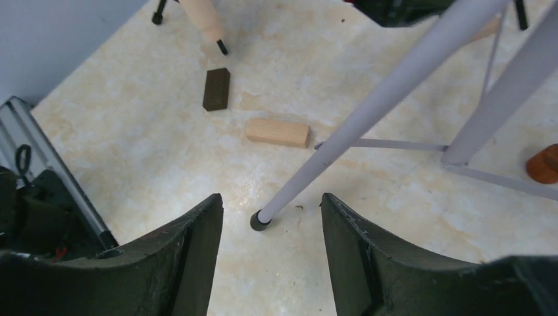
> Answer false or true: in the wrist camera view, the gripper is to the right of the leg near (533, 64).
False
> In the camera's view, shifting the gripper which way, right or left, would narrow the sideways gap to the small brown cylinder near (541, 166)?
Right
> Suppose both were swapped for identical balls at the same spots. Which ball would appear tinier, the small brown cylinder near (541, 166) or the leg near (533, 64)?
The small brown cylinder
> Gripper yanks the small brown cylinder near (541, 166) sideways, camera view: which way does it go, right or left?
Left
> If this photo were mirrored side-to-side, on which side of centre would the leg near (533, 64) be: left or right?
Left
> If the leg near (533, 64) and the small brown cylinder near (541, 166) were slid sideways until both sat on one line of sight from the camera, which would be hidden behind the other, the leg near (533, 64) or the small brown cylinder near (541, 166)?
The small brown cylinder
